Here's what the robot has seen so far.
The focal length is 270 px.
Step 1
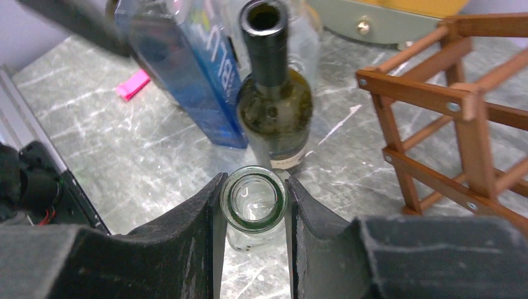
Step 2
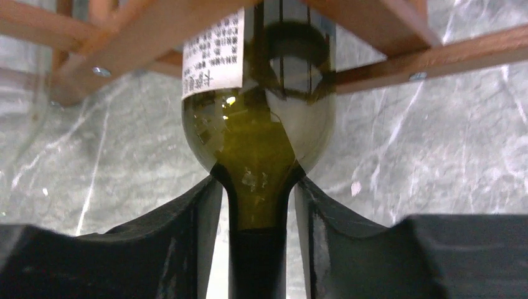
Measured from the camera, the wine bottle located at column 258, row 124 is 10.5 cm away.
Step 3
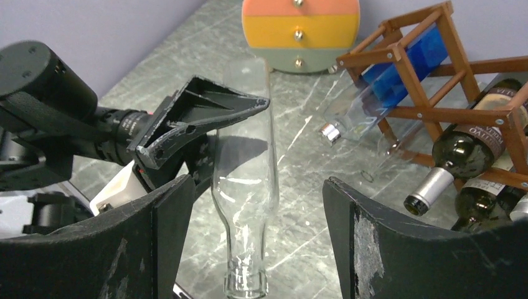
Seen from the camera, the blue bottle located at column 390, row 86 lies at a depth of 42.9 cm.
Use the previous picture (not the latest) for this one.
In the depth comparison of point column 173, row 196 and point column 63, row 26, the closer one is point column 63, row 26.
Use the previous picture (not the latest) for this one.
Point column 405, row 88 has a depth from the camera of 21.7 cm.
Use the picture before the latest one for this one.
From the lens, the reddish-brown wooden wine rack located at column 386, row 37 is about 11.3 cm away.
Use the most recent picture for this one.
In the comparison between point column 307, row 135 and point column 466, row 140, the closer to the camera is point column 466, row 140.
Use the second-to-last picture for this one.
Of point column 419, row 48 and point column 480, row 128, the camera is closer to point column 419, row 48.
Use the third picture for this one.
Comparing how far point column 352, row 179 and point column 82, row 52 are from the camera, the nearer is point column 352, row 179.
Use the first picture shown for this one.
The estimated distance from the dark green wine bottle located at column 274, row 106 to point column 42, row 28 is 56.5 cm.
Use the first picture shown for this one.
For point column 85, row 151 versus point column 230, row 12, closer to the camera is point column 230, row 12.
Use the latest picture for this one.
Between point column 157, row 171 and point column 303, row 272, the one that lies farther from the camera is point column 303, row 272.
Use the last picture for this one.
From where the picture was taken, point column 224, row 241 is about 51.1 cm away.
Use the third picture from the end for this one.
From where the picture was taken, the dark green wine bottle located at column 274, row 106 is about 22.6 cm away.
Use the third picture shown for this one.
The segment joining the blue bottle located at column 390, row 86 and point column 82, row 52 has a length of 69.3 cm.
